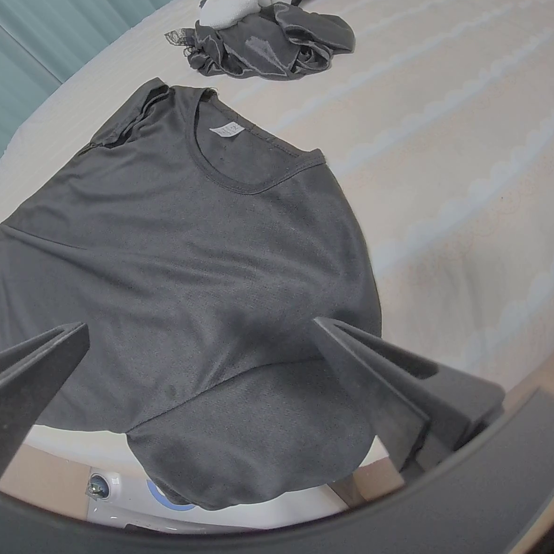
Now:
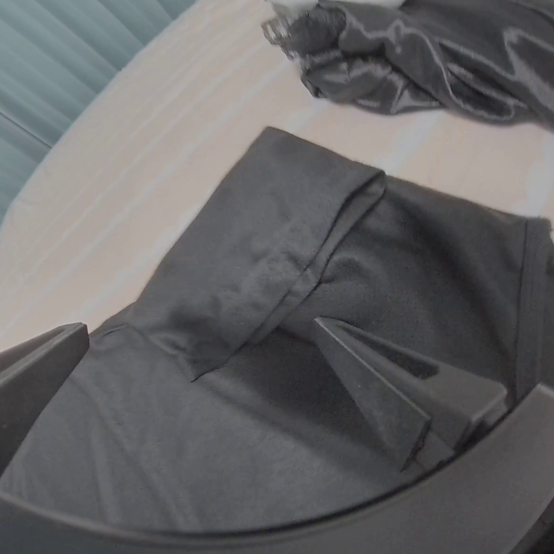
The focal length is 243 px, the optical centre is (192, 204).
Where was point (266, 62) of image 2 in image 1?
hidden
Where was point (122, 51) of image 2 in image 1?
[135, 10]
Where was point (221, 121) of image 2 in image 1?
[157, 75]
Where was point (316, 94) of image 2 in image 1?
[191, 66]
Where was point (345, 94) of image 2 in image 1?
[196, 66]
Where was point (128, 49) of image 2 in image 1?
[140, 8]
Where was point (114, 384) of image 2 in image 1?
[80, 172]
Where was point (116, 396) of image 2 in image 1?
[79, 176]
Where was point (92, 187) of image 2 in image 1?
[90, 105]
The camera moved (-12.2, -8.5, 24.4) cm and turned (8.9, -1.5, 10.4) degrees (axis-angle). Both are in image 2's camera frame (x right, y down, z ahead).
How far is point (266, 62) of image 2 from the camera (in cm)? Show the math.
Match in image 1: hidden, so can't triangulate
Depth by eye ≈ 23.4 cm
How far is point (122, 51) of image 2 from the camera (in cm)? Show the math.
Match in image 1: (135, 10)
Lens distortion: too large to triangulate
Depth by eye ≈ 111.0 cm
